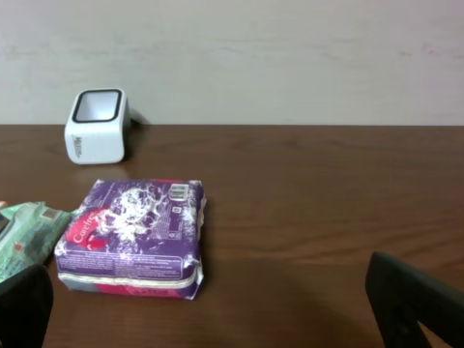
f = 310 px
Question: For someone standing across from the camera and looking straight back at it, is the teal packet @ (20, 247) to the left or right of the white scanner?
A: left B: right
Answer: B

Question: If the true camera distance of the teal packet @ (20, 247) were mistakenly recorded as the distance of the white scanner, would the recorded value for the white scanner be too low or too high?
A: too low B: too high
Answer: A

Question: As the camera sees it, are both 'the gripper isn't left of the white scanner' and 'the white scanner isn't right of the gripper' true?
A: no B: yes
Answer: B

